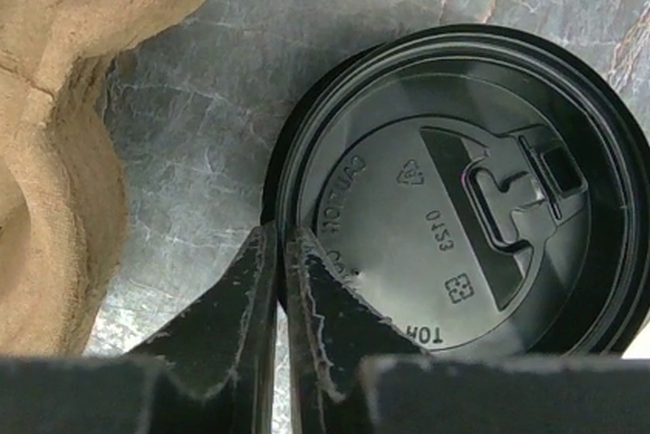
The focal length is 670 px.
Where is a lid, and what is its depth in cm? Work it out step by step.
Pixel: (461, 169)
Edges: (337, 67), (639, 321)
Apparent size = sqrt((639 - 337)**2 + (321 - 67)**2) = 395 px
True size ~ 9.5 cm
Depth = focal length * true size / apparent size = 670 * 9.5 / 395 = 16.1 cm
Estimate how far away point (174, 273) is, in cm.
20.1
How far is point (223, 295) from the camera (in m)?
0.101
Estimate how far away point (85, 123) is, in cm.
13.5
